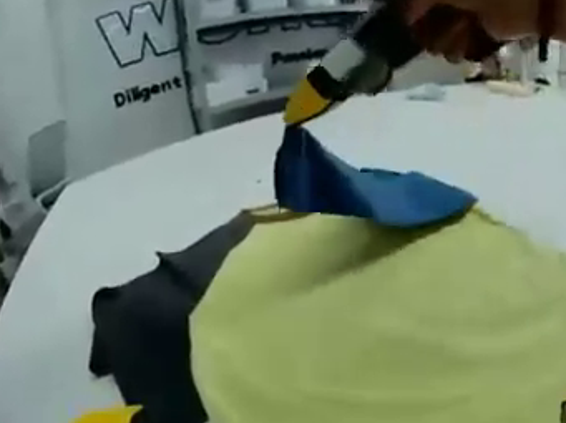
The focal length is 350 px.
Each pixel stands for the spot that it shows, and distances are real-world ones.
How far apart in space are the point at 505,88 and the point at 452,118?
62.8 cm

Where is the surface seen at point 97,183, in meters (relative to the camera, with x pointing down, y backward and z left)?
(-0.089, -0.878, 0.519)

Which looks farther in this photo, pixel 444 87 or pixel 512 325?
pixel 444 87

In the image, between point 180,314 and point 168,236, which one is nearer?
point 180,314

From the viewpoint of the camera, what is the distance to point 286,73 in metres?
2.82

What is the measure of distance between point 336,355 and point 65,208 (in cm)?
79.2

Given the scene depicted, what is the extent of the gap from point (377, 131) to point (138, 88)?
7.282 ft

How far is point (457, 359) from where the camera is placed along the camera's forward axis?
20.7cm

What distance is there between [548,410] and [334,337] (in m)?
0.17

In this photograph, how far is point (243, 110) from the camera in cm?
255.1

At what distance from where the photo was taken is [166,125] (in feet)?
8.40

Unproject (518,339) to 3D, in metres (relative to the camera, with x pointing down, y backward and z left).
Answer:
(0.093, -0.205, -0.172)

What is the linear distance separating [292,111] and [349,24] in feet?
10.27

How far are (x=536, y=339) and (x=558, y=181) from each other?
0.36 meters

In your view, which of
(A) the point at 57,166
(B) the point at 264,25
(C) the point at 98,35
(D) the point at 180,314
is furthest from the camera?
(B) the point at 264,25

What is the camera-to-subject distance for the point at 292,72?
283.6 centimetres

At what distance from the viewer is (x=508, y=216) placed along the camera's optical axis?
36.0 centimetres

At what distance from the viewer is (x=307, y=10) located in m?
2.07

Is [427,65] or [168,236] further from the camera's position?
[427,65]

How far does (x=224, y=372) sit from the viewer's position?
241 mm

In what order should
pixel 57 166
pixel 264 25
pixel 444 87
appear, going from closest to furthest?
pixel 444 87, pixel 57 166, pixel 264 25

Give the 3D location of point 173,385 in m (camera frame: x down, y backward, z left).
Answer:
(0.128, -0.238, 0.090)

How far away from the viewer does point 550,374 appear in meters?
0.17
